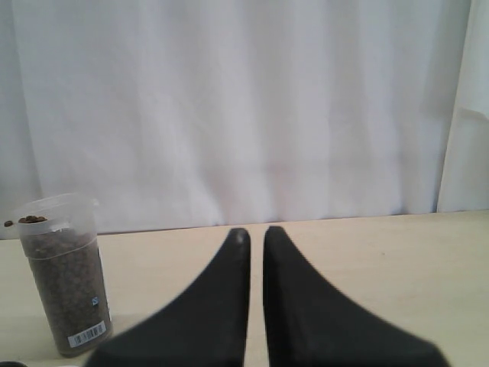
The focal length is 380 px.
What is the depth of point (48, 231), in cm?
38.0
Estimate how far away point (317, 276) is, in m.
0.086
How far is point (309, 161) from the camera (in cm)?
69.2
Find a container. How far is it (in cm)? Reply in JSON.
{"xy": [65, 275], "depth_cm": 40.1}
